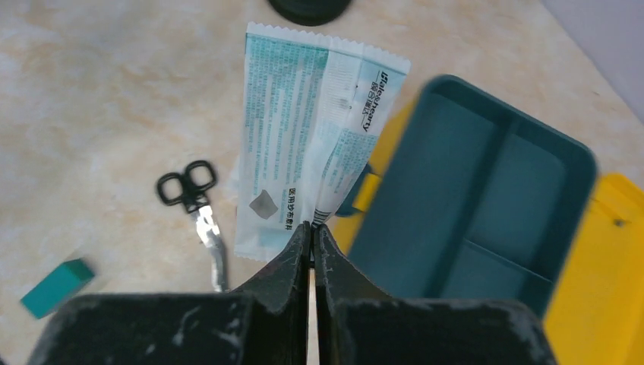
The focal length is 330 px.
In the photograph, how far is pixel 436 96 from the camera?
0.879 feet

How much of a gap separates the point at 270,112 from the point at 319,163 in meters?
0.027

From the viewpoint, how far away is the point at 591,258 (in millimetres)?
309

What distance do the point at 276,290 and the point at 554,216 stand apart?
0.277m

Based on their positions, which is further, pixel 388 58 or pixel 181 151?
pixel 181 151

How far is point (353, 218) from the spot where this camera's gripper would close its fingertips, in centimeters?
10.3

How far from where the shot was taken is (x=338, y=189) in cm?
13.4

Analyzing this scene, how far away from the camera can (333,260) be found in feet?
0.324

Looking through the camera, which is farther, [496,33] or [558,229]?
[496,33]

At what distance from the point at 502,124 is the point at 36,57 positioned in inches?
17.97

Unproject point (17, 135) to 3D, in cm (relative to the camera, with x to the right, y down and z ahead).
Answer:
(-31.0, -5.0, 32.9)

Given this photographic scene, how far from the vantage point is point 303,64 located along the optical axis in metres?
0.119

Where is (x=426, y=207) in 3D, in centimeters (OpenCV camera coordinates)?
(8.3, 1.8, 26.2)

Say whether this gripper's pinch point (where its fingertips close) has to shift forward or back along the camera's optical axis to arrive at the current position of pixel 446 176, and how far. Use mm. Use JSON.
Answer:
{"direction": "forward", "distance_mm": 117}

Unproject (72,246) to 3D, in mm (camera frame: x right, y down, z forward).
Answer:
(-253, 63, 329)

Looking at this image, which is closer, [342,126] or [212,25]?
[342,126]

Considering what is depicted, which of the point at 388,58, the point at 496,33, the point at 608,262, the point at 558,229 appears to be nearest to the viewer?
the point at 388,58

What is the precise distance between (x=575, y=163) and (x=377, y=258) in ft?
0.589

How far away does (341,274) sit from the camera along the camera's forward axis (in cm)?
8.9

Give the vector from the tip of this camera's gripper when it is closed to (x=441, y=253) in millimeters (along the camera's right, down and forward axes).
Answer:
(99, 34, 112)

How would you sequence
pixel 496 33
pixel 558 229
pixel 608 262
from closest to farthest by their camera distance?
1. pixel 558 229
2. pixel 608 262
3. pixel 496 33

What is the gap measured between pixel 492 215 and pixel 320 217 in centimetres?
18.9

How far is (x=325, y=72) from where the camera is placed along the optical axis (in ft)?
0.392

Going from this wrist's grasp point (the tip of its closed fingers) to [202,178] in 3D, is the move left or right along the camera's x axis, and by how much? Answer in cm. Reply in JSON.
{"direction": "left", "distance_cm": 12.2}

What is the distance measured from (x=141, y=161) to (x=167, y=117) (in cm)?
5.3

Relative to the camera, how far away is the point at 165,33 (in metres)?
0.350

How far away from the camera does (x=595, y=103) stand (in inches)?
15.75
